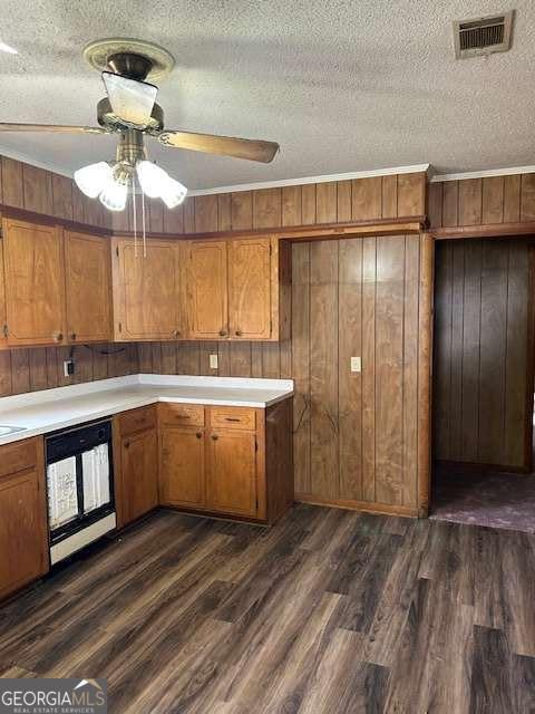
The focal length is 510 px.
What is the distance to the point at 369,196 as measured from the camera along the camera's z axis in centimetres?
356

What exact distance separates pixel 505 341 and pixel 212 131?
136 inches

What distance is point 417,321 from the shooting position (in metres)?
3.74

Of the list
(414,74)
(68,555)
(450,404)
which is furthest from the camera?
(450,404)

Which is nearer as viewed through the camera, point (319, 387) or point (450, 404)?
point (319, 387)

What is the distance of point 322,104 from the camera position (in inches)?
94.2

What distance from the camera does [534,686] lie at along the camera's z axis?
2104 millimetres

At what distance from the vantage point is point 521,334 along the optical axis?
15.7 ft

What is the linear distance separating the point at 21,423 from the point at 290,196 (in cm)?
238

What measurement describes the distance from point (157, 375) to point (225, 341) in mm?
736

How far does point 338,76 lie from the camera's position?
2111mm

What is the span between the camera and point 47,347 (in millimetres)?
3559

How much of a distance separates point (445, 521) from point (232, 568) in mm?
1660

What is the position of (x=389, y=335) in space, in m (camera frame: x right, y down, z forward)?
(0.91, -0.16, 3.84)

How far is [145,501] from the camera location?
3.78m

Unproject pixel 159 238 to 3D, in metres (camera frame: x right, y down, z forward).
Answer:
(-0.85, -0.94, 4.04)

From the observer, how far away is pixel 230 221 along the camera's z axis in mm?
3979

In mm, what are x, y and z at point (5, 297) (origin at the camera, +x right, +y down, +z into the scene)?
(-1546, -351, 3018)

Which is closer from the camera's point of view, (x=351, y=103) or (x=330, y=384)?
(x=351, y=103)

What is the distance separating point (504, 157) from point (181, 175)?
215 centimetres

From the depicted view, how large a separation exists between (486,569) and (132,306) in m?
3.01

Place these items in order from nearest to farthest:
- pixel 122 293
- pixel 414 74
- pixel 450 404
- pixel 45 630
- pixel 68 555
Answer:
pixel 414 74, pixel 45 630, pixel 68 555, pixel 122 293, pixel 450 404

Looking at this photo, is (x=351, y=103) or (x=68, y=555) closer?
(x=351, y=103)
